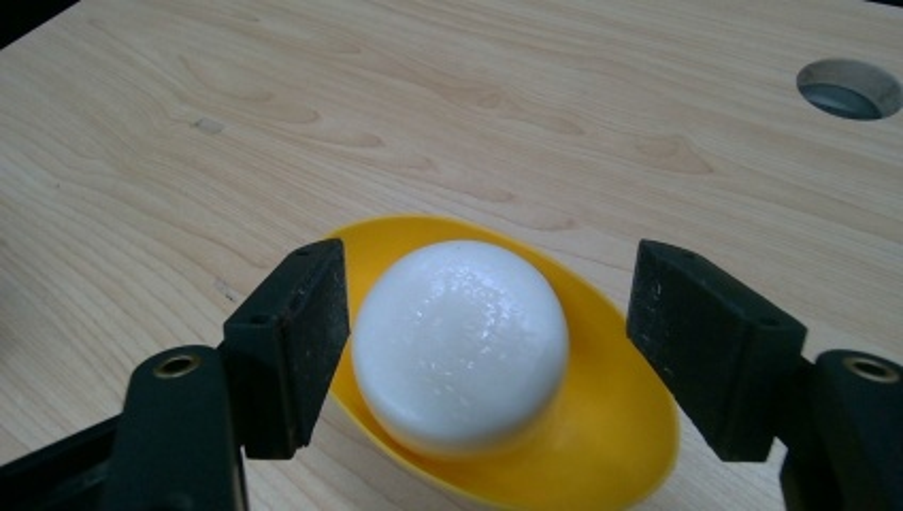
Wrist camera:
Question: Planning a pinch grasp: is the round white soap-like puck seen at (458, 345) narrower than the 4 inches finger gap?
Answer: Yes

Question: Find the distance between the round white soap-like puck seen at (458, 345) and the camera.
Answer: 13.0 centimetres

